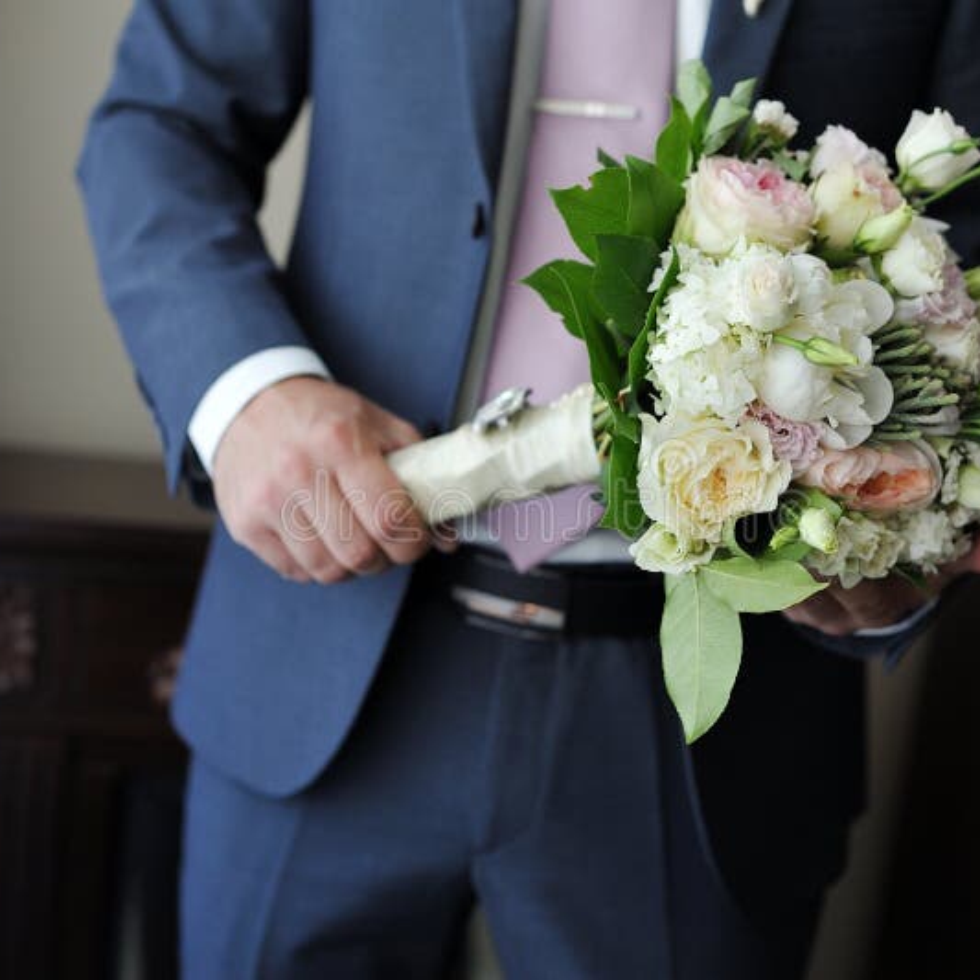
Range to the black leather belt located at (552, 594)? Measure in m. About 1.065 m
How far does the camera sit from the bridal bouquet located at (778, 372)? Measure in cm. About 87.5 cm
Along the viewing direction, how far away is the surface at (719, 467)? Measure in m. About 0.878 m
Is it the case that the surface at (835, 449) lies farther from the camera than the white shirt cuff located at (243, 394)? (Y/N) N
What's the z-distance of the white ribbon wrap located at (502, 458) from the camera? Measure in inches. About 39.4 in
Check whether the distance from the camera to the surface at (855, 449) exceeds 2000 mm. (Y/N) N
